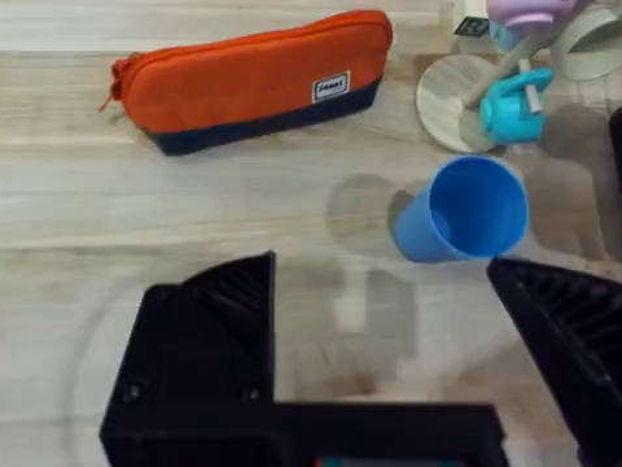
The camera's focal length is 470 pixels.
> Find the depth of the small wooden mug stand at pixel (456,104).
About 47.1 cm.
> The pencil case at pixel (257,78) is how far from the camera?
About 36.9 cm.
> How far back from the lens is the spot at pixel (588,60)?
About 38.6 cm.
